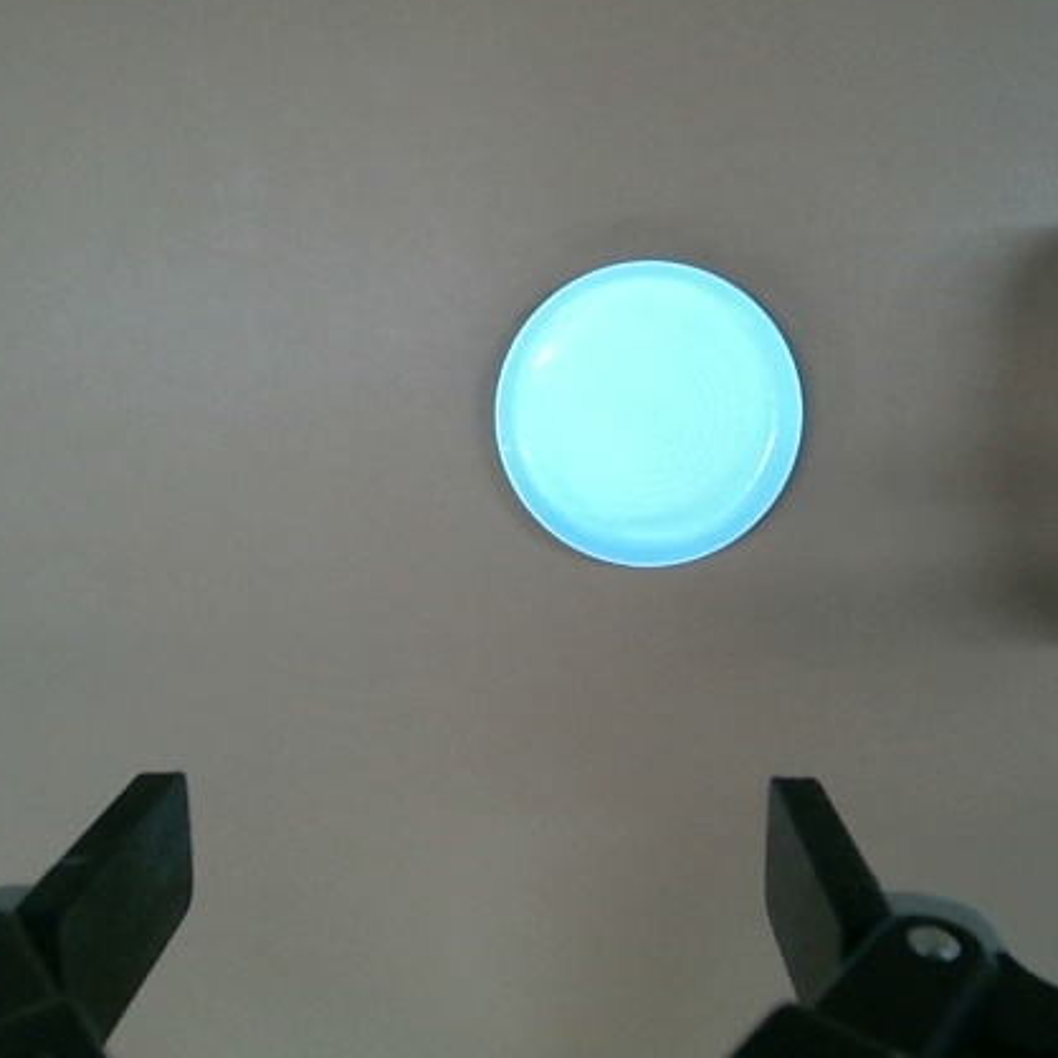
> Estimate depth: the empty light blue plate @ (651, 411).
about 0.607 m
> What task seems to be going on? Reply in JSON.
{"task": "unclear; the open gripper may be about to reach for the round dish or place something on it"}
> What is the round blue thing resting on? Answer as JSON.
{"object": "round blue dish", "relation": "on", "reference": "plain greyish-brown surface"}
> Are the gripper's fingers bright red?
No, the gripper's fingers are black.
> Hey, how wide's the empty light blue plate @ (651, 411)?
about 0.188 m
